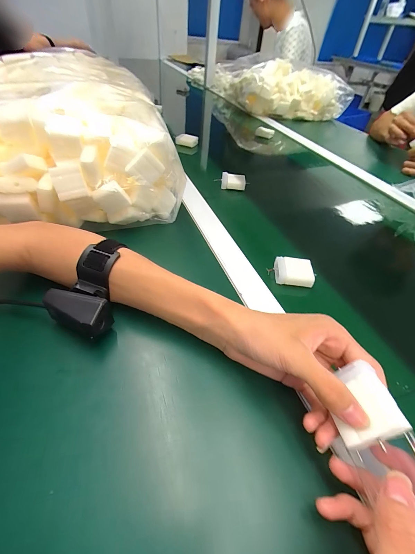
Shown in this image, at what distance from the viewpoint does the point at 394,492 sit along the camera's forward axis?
150mm

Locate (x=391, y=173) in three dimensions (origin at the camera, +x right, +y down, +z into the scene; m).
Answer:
(0.490, -0.277, 0.708)

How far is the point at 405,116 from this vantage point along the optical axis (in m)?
0.69

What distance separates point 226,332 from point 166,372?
76mm

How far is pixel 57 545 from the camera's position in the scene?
0.18m

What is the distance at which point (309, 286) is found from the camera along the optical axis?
356 millimetres

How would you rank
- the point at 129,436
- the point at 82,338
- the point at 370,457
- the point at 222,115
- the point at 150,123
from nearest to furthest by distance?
the point at 370,457
the point at 129,436
the point at 82,338
the point at 150,123
the point at 222,115

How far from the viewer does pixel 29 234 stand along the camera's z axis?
11.67 inches

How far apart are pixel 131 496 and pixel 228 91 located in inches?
50.25

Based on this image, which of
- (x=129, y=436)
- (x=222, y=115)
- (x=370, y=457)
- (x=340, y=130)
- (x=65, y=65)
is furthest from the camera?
(x=222, y=115)

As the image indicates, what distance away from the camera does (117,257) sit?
284 mm

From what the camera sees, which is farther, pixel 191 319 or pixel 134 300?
pixel 134 300

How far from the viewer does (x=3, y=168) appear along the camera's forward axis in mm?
318

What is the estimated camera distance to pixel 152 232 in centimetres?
48.5

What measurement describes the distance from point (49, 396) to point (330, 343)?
25.1 centimetres

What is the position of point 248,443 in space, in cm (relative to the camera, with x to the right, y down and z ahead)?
(3.5, 14.3, 22.8)

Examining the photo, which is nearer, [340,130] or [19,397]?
[19,397]

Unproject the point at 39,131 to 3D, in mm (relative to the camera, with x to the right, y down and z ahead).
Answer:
(-206, -179, 326)

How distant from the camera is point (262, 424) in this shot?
0.23 metres

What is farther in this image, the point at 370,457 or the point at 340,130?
the point at 340,130

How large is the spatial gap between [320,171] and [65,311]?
2.152ft

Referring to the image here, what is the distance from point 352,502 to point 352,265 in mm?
834

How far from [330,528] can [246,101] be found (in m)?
1.11
